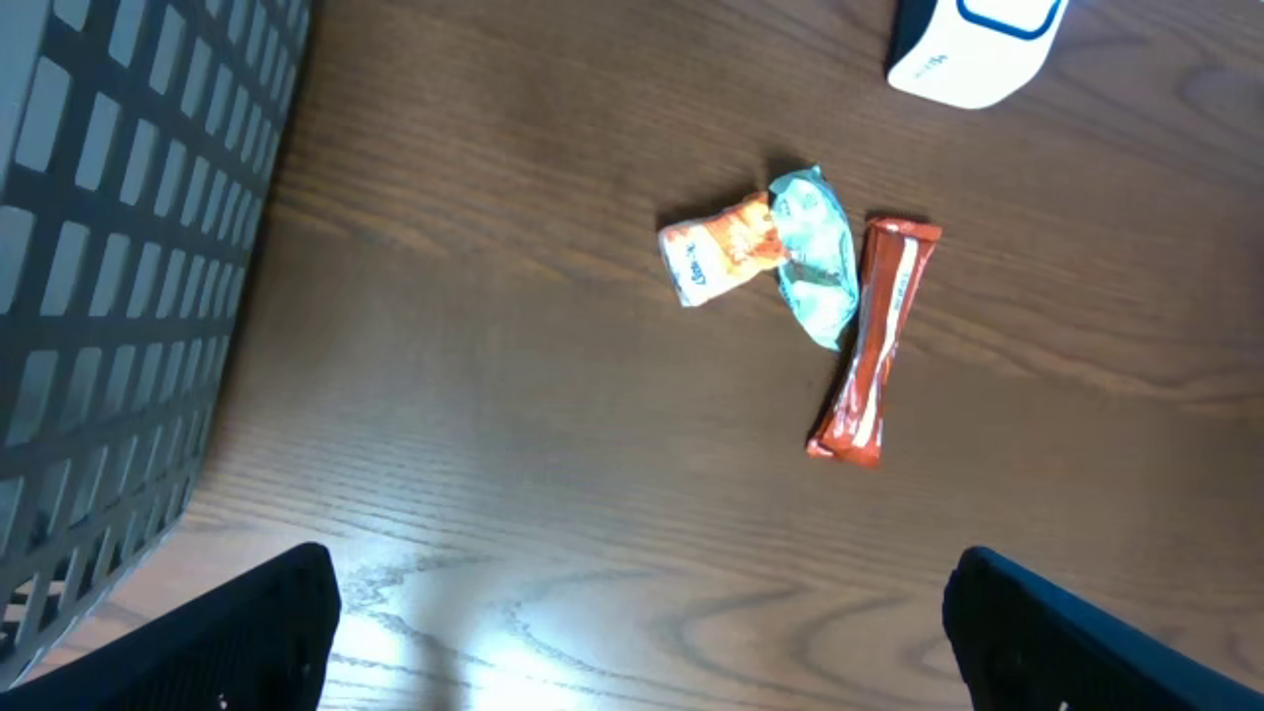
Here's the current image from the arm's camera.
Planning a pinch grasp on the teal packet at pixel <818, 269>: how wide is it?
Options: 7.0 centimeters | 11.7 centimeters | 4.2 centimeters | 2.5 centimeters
4.2 centimeters
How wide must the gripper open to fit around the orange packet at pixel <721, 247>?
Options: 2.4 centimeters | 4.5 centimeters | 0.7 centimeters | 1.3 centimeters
4.5 centimeters
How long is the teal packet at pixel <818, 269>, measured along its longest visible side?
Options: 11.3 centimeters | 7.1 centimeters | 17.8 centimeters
11.3 centimeters
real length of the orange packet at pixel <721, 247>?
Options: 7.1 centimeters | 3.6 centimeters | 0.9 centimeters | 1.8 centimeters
7.1 centimeters
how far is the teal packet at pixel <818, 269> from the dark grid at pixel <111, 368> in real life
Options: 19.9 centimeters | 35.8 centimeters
35.8 centimeters
